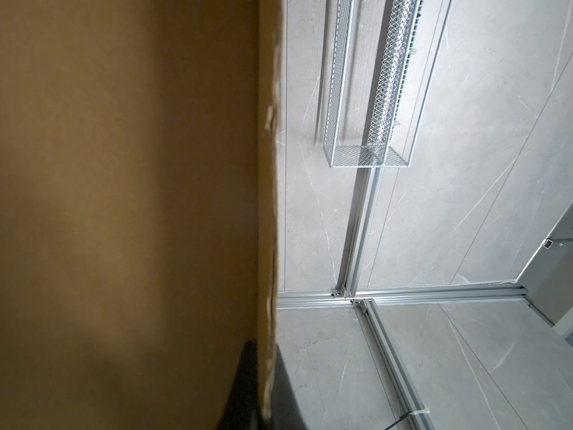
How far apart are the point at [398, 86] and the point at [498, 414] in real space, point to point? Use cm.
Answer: 66.9 centimetres.
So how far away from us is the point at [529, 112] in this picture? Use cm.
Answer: 52.0 centimetres.
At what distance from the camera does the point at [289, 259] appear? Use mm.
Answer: 670 millimetres.
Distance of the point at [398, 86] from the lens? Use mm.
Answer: 365 millimetres.
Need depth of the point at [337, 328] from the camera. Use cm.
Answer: 68.5 centimetres.
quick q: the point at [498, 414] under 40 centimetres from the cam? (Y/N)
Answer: N.
